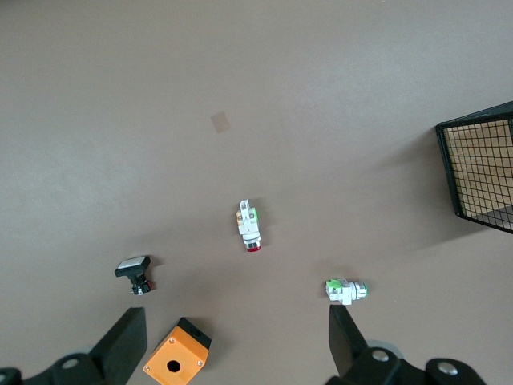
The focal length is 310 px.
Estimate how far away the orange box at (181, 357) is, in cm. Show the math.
Physical size ≈ 7.4 cm
Endpoints: (162, 342), (197, 371)
Apparent size = √((197 - 162)² + (371 - 342)²) = 45 px
Depth = focal length × physical size / apparent size = 310 × 7.4 / 45 = 51.0 cm
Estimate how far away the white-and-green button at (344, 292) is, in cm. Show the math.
Physical size ≈ 6.7 cm
Endpoints: (326, 292), (367, 292)
Apparent size = 367 - 326 = 41 px
Depth = focal length × physical size / apparent size = 310 × 6.7 / 41 = 50.7 cm
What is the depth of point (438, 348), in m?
0.550
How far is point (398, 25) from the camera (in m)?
0.476
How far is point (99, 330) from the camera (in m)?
0.560
